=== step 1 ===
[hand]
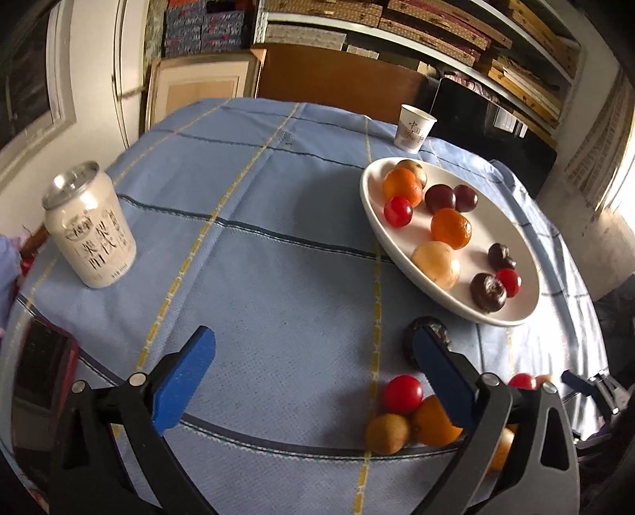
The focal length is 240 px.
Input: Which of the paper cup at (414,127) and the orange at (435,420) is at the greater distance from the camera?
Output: paper cup
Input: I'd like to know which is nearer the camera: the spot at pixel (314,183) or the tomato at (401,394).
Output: tomato at (401,394)
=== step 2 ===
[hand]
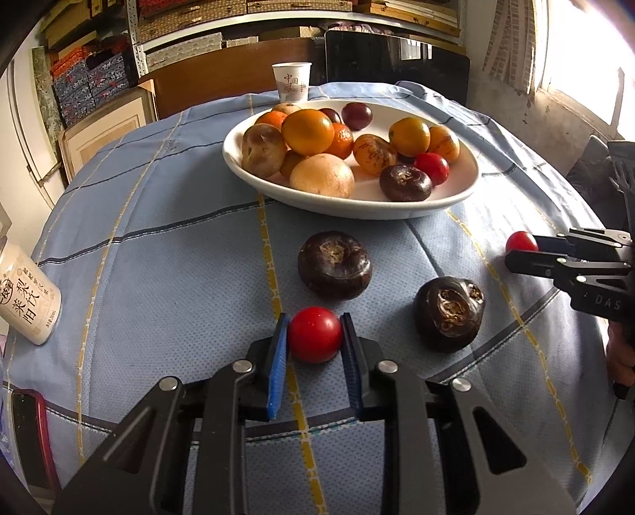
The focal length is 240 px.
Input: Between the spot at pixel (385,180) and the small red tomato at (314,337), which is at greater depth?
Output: spot at pixel (385,180)
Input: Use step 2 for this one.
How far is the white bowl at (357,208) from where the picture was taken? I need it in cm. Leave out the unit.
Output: 14.0
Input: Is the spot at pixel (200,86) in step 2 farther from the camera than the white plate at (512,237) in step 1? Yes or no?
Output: Yes
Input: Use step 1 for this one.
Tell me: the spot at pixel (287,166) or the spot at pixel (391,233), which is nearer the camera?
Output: spot at pixel (391,233)
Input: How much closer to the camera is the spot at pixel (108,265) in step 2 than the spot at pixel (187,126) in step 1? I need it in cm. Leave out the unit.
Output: 17.5
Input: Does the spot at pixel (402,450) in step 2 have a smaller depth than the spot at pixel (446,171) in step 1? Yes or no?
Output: Yes
